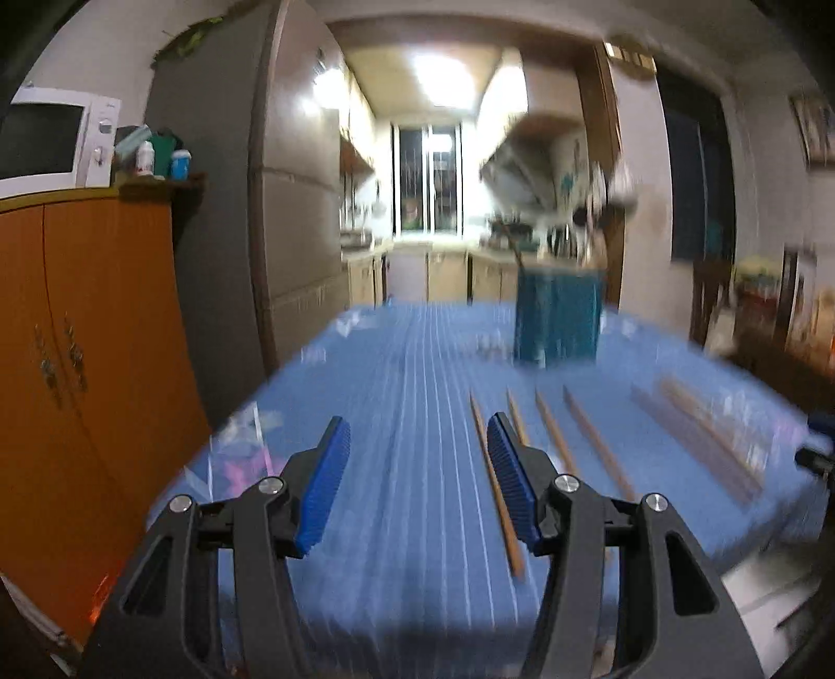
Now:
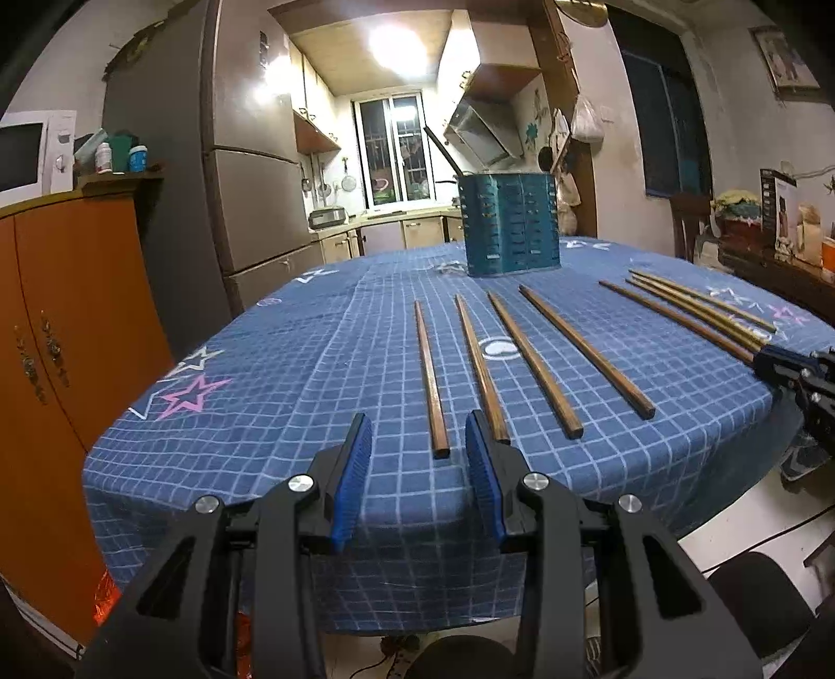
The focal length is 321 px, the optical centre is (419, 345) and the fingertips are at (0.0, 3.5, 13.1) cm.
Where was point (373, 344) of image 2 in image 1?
[441, 452]
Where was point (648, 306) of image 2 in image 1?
[668, 428]
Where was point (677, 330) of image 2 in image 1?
[690, 464]
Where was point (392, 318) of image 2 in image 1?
[451, 417]
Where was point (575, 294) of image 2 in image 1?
[611, 405]
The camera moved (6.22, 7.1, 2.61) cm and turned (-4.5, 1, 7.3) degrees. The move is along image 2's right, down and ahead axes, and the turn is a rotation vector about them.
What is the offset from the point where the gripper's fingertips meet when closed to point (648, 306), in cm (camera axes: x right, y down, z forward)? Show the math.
Same point in image 1: (668, 428)
Lens distortion: too large to triangulate
Depth by eye ≈ 25.1 cm
Right of the camera ≈ 22.2 cm
Down from the camera ≈ -3.8 cm
Offset = (right, down, depth) − fingertips = (22.2, -3.8, 25.1) − (0.0, 3.5, 13.1) = (22.2, -7.3, 12.0) cm
Is that point where the fingertips would close? no
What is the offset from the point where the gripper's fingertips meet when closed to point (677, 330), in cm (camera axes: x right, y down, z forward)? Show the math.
Same point in image 1: (690, 464)
Lens distortion: too large to triangulate
Depth by eye ≈ 19.9 cm
Right of the camera ≈ 21.0 cm
Down from the camera ≈ -1.2 cm
Offset = (right, down, depth) − fingertips = (21.0, -1.2, 19.9) − (0.0, 3.5, 13.1) = (21.0, -4.7, 6.8) cm
Is that point where the fingertips would close? no
